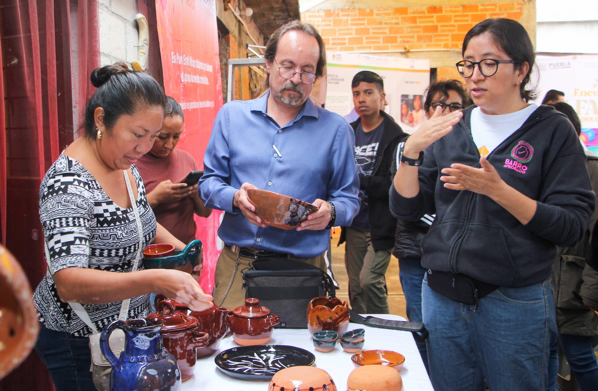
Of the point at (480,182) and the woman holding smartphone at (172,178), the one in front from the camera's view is the point at (480,182).
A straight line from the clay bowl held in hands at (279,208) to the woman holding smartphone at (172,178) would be eighty-five centimetres long.
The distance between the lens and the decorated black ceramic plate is one hundred fifty-three centimetres.
